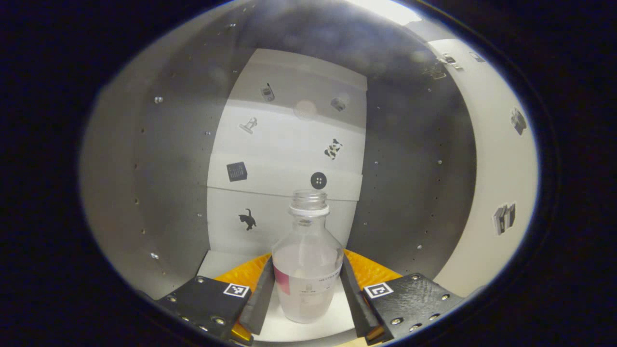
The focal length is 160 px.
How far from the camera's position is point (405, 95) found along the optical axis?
0.829 feet

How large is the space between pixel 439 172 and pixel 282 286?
0.280m

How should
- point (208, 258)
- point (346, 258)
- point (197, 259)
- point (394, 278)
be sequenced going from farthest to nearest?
1. point (208, 258)
2. point (197, 259)
3. point (346, 258)
4. point (394, 278)

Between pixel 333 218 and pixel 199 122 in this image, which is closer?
pixel 199 122

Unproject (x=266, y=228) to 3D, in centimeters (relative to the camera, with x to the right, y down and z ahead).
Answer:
(-9.3, 13.6, 32.3)

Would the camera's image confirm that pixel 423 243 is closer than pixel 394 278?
No

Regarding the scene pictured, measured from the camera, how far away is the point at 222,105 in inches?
10.32

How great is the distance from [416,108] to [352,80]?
252 millimetres

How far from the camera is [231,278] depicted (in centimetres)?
7.6

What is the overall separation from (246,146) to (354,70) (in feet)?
1.422

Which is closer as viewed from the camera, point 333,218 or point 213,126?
point 213,126

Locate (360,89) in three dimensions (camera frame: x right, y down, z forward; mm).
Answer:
(168, -309, 393)

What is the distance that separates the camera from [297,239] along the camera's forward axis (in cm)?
10.7

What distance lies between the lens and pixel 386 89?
1.023 ft

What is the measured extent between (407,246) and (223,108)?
0.498 m

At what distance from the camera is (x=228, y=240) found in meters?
0.296

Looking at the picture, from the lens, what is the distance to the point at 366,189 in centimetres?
37.2

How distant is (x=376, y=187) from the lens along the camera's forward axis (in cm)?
33.9

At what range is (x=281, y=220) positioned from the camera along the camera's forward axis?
332 millimetres

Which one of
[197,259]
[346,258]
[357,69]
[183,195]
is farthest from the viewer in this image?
[357,69]

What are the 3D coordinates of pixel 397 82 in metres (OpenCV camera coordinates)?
(0.226, -0.268, 0.268)

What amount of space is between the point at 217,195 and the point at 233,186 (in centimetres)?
4.5

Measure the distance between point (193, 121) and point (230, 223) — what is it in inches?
9.86
